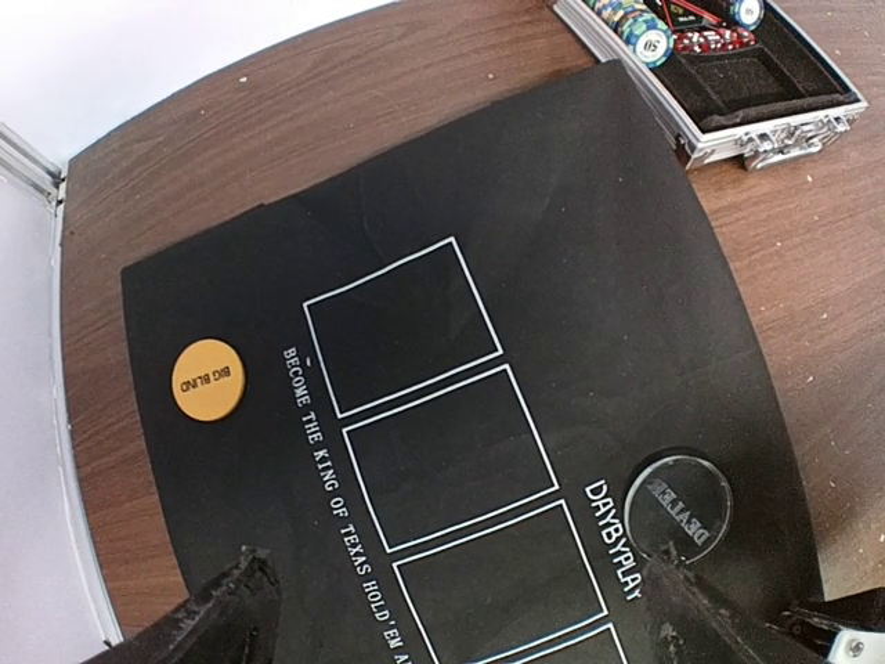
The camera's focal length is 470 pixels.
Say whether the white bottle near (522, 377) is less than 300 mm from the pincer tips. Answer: Not in the image.
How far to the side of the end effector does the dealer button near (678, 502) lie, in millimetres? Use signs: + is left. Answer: -116
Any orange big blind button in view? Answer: Yes.
